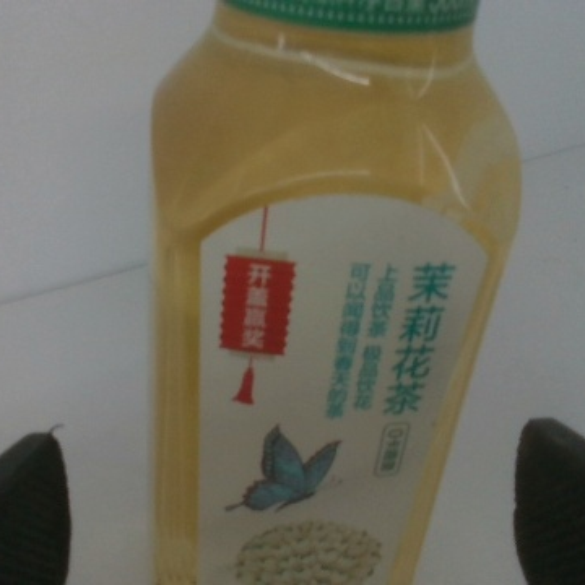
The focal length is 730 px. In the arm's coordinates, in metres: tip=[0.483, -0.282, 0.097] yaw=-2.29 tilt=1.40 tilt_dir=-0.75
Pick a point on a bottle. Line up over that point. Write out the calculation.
Bottle: pixel (309, 343)
Going straight down, the gripper lands: below the image
Offset right in the image: about 0.001 m
Offset up in the image: about 0.008 m
Image right, in the arm's axes = (cos(yaw), sin(yaw)) = (cos(-2.29), sin(-2.29)) = (-0.659, -0.752)
Image up, in the arm's axes = (-sin(yaw), cos(yaw)) = (0.752, -0.659)
Move = offset right * image right + offset up * image up = 0.001 * (-0.659, -0.752) + 0.008 * (0.752, -0.659) = (0.005, -0.006) m
New position = tip + move = (0.483, -0.282) + (0.005, -0.006) = (0.488, -0.288) m
Length of the move = sqrt(0.005^2 + (-0.006)^2) = 0.008 m
Lined up already (within 0.02 m)? 0.008 < 0.02, so yes
